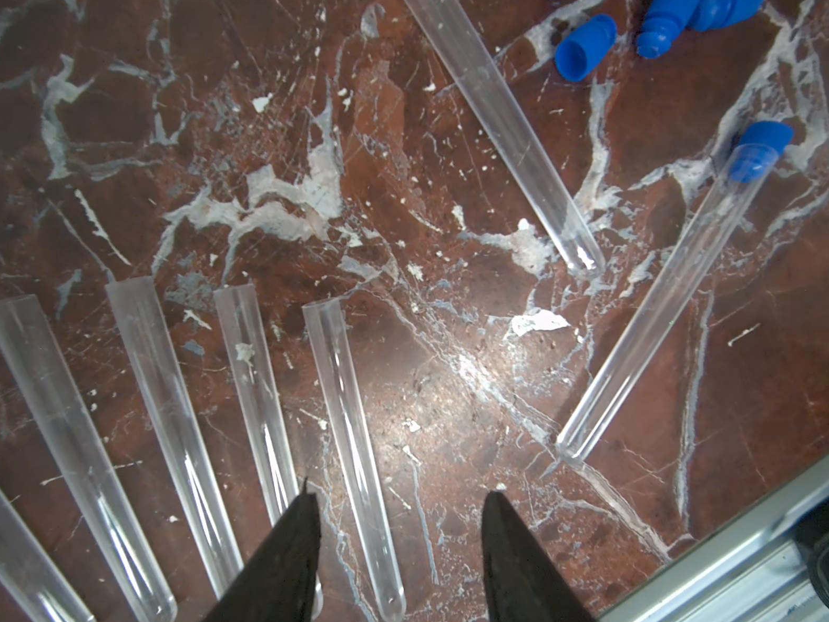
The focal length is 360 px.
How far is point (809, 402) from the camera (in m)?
0.185
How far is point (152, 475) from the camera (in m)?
0.159
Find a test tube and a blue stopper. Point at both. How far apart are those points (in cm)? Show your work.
Test tube: at (17, 318), depth ≈ 14.2 cm
Blue stopper: at (585, 47), depth ≈ 13.3 cm
Gap across the image ≈ 24.3 cm
Depth gap = 14.2 − 13.3 = 0.9 cm
Distance = √(gap across the image² + depth gap²) = √(24.3² + 0.9²) = 24.3 cm
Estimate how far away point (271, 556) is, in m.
0.072
